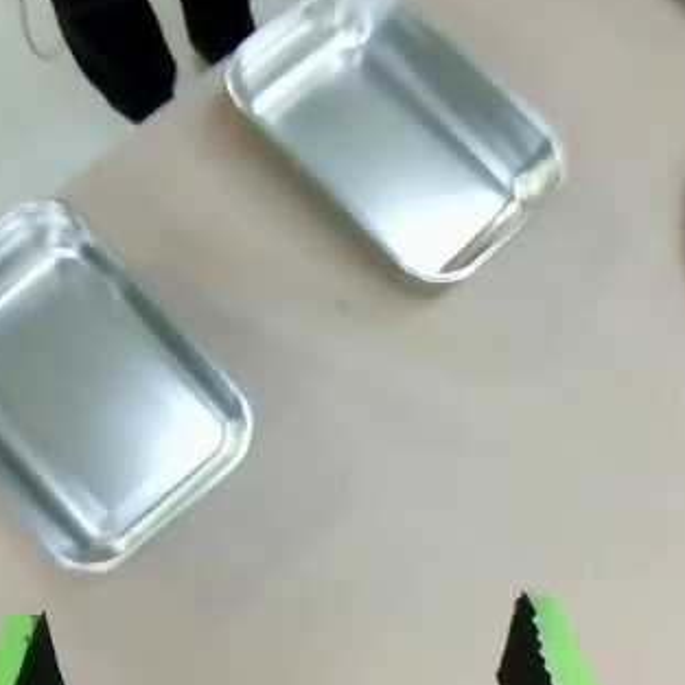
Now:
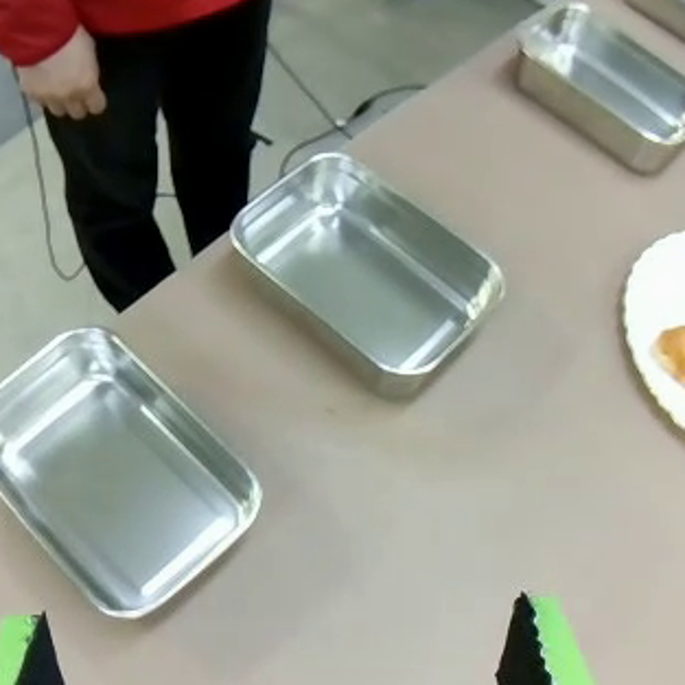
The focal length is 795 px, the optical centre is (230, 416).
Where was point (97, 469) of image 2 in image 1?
[58, 365]
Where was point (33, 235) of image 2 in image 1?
[13, 11]
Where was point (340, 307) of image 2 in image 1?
[359, 169]
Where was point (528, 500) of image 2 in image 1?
[562, 427]
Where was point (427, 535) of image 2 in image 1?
[444, 462]
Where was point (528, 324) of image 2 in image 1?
[583, 209]
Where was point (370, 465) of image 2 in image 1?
[384, 372]
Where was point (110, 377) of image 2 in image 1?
[74, 253]
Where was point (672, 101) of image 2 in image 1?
out of view
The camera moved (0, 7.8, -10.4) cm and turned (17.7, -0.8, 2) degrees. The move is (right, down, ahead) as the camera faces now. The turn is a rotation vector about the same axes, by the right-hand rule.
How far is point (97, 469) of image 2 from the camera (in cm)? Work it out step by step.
Same point in image 1: (58, 365)
Lens distortion: small
With the camera's turn undone = (58, 365) rotated by (-17.7, 0.8, -2) degrees = (67, 621)
Parallax in y = 621 - 469 = 152 px
Pixels from centre = 621 - 416 = 205 px
Depth = (focal length × move down - pixels from centre × move ahead) / parallax = (795 × 7.8 - 205 × (-10.4)) / 152 = (6201 - (-2132)) / 152 = 8333 / 152 = 54.8 cm
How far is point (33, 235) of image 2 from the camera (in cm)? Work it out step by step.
Same point in image 1: (13, 11)
Lens distortion: too large to triangulate
Depth by eye ≈ 178.2 cm
